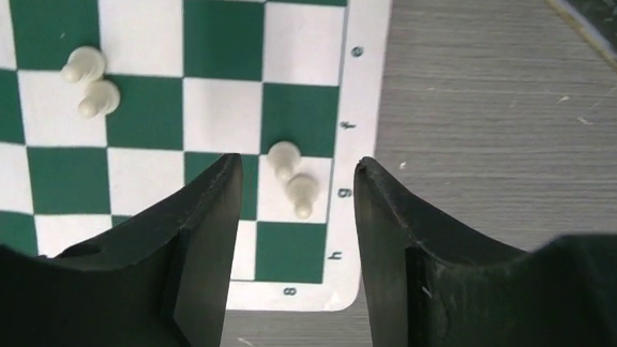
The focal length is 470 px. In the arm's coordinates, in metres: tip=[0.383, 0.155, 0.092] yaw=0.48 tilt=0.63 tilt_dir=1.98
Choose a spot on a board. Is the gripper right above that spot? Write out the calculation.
Board: at (228, 3)
Spot straight below the gripper: (289, 108)
Error right in the picture ≈ -0.026 m
Error up in the picture ≈ 0.050 m
Picture right, in the arm's axes = (cos(yaw), sin(yaw)) = (cos(0.48), sin(0.48)) = (0.887, 0.462)
Picture up, in the arm's axes = (-sin(yaw), cos(yaw)) = (-0.462, 0.887)
Move = error right · picture right + error up · picture up = -0.026 · (0.887, 0.462) + 0.050 · (-0.462, 0.887) = (-0.046, 0.032) m
Goal = tip + move = (0.383, 0.155) + (-0.046, 0.032) = (0.337, 0.187) m
Distance to move = √((-0.046)² + 0.032²) = 0.056 m
Lined up (within 0.02 m)? 0.056 ≥ 0.02, so no
